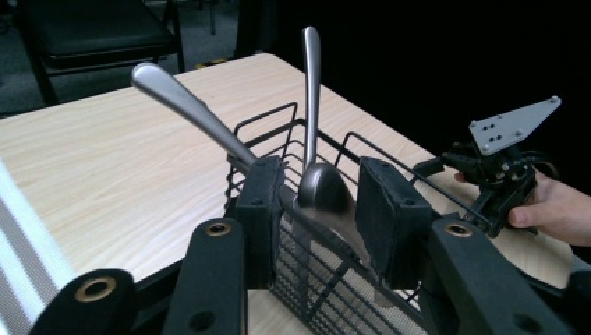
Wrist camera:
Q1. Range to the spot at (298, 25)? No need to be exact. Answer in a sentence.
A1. The spot at (298, 25) lies at roughly 59 in from the camera.

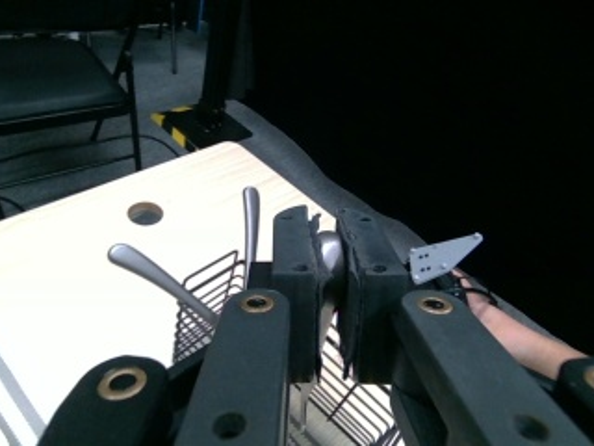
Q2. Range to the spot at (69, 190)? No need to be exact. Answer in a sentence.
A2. The spot at (69, 190) lies at roughly 55 in from the camera.

